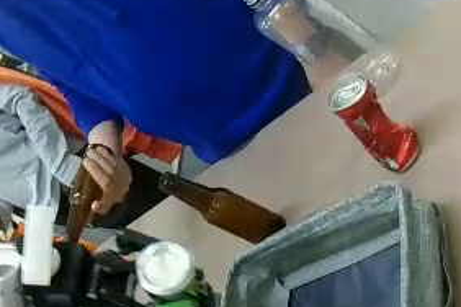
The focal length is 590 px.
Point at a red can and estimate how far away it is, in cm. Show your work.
Location: (394, 144)
Endpoints: (336, 81), (413, 164)
Size in pixels = √((413 - 336)² + (164 - 81)²) = 113 px
Physical size ≈ 12.8 cm
Distance = focal length · physical size / size in pixels = 590 · 12.8 / 113 = 66.8 cm
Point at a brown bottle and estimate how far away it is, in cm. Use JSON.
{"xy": [226, 209], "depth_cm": 78.5}
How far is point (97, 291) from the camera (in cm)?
59.7
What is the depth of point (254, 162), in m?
0.98
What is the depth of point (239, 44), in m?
0.95
